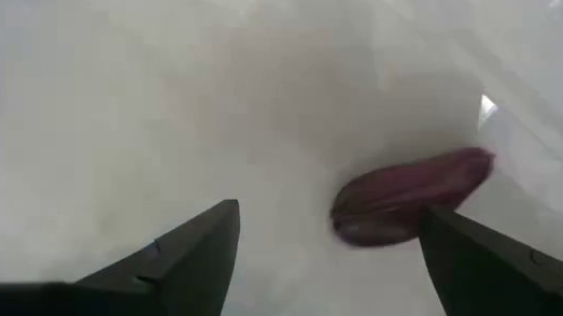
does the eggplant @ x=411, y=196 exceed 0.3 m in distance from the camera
nope
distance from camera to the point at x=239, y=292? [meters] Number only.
0.162
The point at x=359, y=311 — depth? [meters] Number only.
0.159
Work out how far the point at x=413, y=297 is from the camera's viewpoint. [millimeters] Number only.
153
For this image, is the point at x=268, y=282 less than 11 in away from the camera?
yep
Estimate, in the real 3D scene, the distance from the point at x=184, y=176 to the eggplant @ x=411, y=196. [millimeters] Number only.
90
